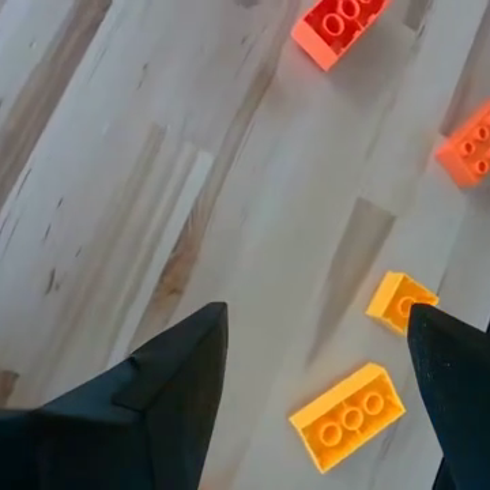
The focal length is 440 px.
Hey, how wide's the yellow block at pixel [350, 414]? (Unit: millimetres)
38 millimetres.
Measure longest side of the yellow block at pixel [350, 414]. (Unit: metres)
0.064 metres.
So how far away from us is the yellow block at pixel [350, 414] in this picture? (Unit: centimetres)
26.5 centimetres.
